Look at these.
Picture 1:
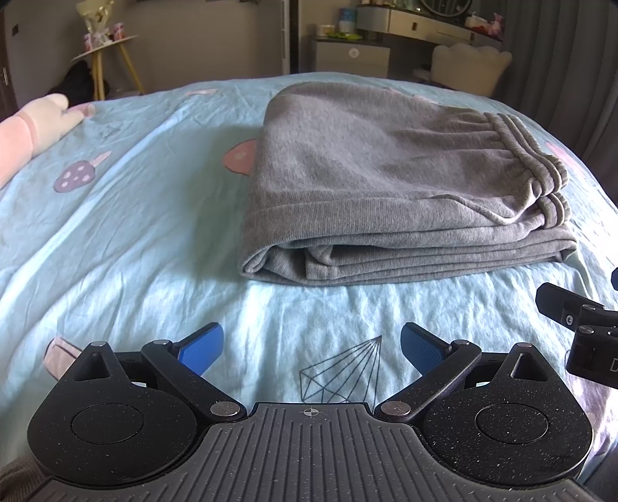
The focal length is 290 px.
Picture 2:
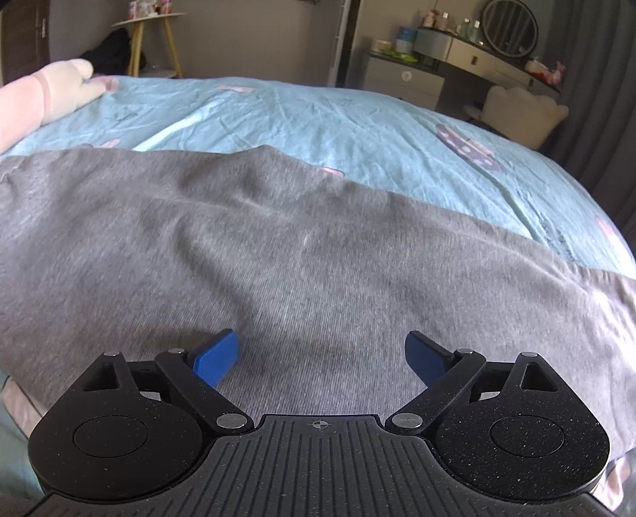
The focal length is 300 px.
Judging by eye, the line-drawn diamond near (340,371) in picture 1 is 0.164 m from the camera.
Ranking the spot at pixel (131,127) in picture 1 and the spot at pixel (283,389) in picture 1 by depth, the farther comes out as the spot at pixel (131,127) in picture 1.
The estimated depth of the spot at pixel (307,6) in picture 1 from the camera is 1.250 m.
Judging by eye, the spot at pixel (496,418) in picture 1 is 0.050 m from the camera.
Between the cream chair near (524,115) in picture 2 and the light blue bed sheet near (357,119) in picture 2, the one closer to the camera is the light blue bed sheet.
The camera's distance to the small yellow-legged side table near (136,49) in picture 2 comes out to 1.112 m.
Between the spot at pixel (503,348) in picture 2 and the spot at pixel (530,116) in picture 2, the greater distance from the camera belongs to the spot at pixel (530,116) in picture 2.
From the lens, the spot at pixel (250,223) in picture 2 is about 0.211 m away.
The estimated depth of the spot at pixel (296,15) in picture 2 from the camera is 1.308 m.
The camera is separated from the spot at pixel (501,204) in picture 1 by 0.191 m.
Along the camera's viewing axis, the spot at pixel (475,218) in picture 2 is 0.264 m out.
